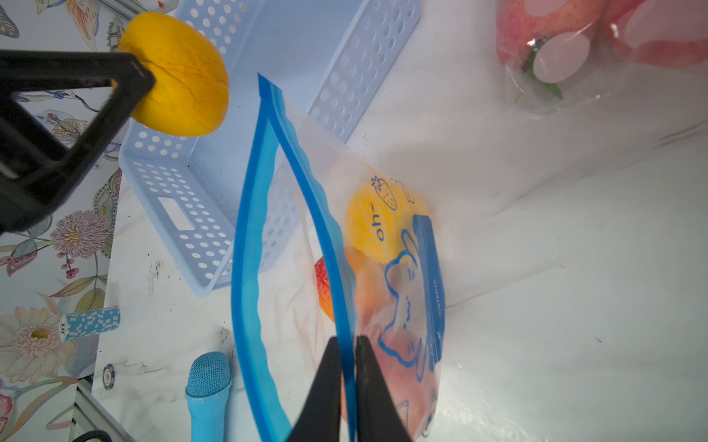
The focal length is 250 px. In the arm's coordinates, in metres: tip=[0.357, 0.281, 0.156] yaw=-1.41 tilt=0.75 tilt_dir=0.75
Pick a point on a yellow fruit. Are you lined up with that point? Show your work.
Yellow fruit: pixel (183, 108)
Going straight down, the gripper lands at: (419, 294)
Gap right in the picture ≈ -0.099 m
Gap up in the picture ≈ 0.110 m
Picture right, in the arm's axes = (cos(yaw), sin(yaw)) = (cos(-1.41), sin(-1.41)) = (0.160, -0.987)
Picture up, in the arm's axes = (-sin(yaw), cos(yaw)) = (0.987, 0.160)
Move = gap right * picture right + gap up * picture up = -0.099 * (0.160, -0.987) + 0.110 * (0.987, 0.160) = (0.093, 0.115) m
Target = tip + move = (0.357, 0.281) + (0.093, 0.115) = (0.450, 0.396) m
Length of the move = sqrt(0.093^2 + 0.115^2) = 0.148 m
Lined up (within 0.02 m)? 0.148 >= 0.02, so no
